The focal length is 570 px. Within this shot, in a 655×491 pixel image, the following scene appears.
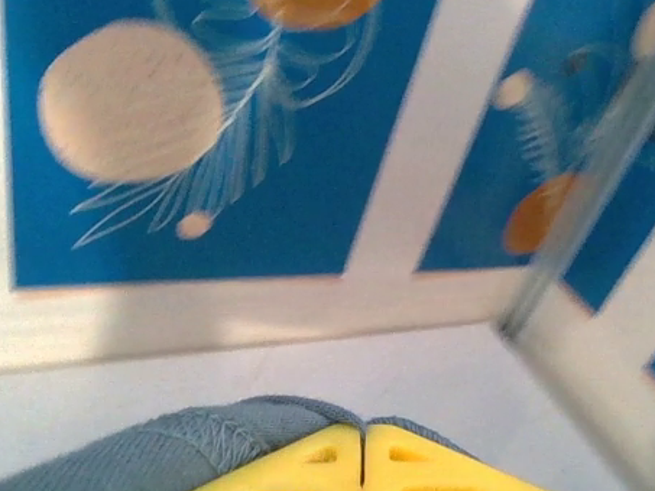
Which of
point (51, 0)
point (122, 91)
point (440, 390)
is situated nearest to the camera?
point (51, 0)

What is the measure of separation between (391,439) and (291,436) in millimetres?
15

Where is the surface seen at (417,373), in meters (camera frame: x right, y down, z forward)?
(0.140, 0.200, 0.884)

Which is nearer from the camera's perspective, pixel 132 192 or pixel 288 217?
pixel 132 192

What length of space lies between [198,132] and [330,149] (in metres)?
0.16

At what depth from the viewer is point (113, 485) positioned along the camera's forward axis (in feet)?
0.24

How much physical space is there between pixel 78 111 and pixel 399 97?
1.146 feet

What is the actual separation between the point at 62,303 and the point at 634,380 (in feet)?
2.66

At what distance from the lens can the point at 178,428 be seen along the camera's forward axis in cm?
8.3

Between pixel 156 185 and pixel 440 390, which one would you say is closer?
pixel 156 185

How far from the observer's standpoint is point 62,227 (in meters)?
0.62

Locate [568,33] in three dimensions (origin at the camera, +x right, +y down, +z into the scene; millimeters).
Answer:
(310, -272, 709)

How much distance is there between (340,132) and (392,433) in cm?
61.1

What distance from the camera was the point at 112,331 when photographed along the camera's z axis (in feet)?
2.39

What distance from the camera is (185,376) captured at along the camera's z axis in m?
0.77

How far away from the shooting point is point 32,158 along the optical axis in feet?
1.84

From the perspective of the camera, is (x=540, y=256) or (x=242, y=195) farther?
(x=540, y=256)

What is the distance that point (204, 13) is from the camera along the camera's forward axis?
21.16 inches

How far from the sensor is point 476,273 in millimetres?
945

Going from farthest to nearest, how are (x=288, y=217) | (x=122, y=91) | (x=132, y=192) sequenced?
(x=288, y=217)
(x=132, y=192)
(x=122, y=91)

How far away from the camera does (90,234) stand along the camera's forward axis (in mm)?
635

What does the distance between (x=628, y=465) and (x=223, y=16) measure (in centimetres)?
84.6

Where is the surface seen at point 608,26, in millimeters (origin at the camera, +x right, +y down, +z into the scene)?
(371, -290, 727)
